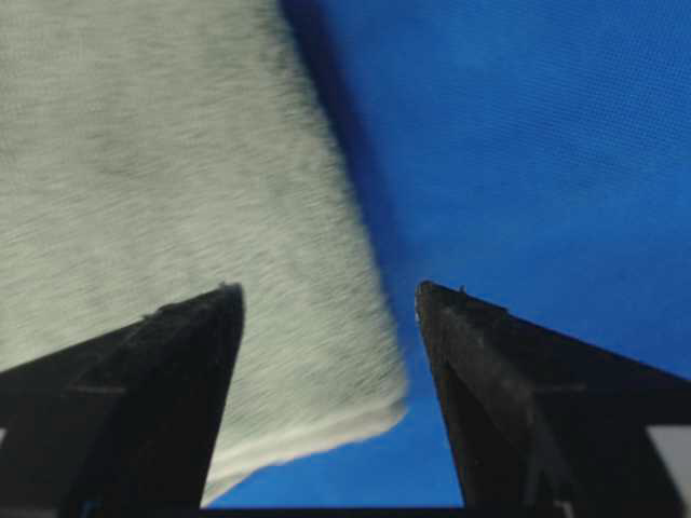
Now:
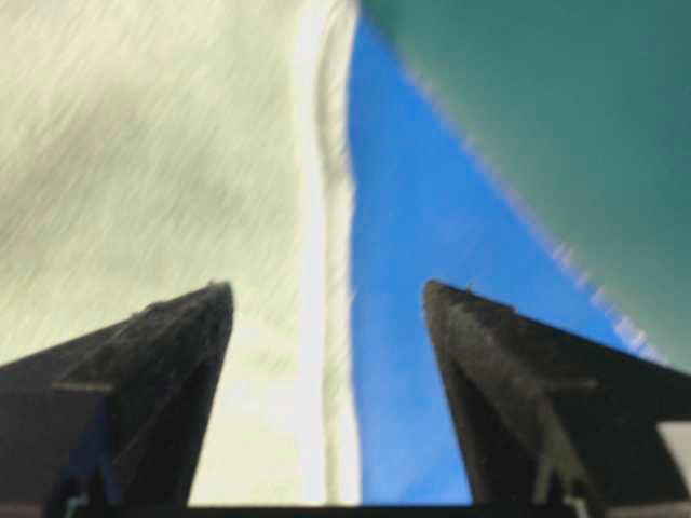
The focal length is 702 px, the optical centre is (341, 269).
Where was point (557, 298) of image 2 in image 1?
out of view
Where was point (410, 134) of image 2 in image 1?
out of view
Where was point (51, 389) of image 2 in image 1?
on the gripper
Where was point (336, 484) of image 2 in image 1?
out of view
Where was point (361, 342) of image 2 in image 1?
out of view
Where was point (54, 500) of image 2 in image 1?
on the gripper
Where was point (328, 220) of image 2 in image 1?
out of view
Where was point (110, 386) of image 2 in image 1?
on the gripper
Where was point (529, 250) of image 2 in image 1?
out of view
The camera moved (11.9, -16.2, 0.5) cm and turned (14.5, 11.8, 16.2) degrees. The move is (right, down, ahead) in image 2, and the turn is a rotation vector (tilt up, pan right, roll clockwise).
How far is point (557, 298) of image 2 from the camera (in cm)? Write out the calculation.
Match in image 1: out of view, so can't triangulate
Estimated depth ≈ 31.3 cm
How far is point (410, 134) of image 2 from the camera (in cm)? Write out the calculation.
Match in image 1: out of view, so can't triangulate
Estimated depth ≈ 30.6 cm
